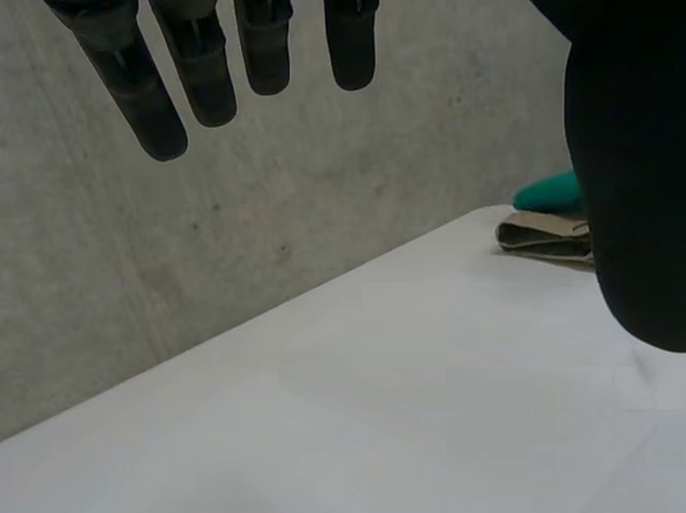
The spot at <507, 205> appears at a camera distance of 962 mm.
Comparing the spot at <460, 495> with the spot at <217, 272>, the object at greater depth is the spot at <217, 272>.
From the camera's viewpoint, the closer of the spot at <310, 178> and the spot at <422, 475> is the spot at <422, 475>.
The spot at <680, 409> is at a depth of 338 mm.
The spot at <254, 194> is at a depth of 744 mm.
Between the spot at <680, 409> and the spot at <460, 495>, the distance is 163 mm.
